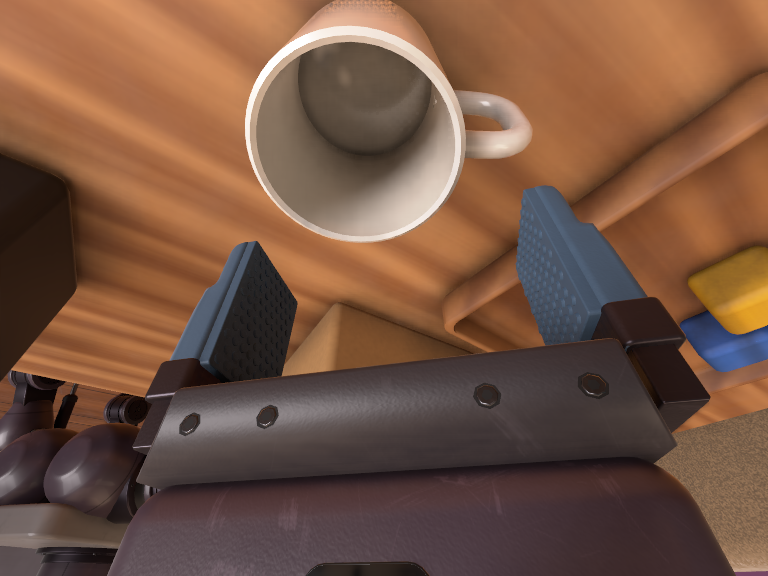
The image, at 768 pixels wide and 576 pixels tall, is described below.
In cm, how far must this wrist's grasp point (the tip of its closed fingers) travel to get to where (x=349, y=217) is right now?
5.1

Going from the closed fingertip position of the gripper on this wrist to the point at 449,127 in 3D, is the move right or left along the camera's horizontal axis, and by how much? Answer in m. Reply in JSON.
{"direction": "right", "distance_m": 0.024}

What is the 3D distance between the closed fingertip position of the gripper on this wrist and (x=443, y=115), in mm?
73

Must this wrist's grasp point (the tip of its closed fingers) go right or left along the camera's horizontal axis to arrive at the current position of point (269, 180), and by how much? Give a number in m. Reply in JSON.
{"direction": "left", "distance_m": 0.052}

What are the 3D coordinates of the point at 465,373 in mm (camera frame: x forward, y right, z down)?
(64, 16, 16)

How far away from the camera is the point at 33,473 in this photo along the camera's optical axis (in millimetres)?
590

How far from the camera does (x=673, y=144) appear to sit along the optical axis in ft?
0.661

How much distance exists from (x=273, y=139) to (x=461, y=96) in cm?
9.8

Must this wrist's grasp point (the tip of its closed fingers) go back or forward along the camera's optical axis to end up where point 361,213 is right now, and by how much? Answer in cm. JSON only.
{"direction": "forward", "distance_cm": 4.4}

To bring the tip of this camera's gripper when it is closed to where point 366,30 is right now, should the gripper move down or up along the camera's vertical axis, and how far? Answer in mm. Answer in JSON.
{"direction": "up", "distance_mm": 66}

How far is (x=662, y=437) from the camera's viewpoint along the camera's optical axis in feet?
0.165

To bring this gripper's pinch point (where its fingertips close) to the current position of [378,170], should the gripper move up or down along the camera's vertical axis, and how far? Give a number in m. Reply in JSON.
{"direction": "up", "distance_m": 0.058}

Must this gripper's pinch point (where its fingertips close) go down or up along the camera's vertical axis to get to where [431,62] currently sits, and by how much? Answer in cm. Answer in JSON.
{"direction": "up", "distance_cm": 6.1}

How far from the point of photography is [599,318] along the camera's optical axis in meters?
0.075

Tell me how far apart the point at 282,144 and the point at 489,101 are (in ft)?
0.347

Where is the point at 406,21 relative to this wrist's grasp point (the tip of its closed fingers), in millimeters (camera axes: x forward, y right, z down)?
(5, 6, -96)

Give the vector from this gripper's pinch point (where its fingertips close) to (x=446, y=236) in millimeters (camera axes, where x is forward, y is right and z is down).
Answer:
(140, 48, -29)

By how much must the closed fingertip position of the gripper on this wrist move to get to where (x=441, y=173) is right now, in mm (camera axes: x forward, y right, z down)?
(20, 23, -39)

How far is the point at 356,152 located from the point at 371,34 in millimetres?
111

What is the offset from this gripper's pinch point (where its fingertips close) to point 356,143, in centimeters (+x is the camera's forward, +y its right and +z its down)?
(7.8, -2.0, -7.7)
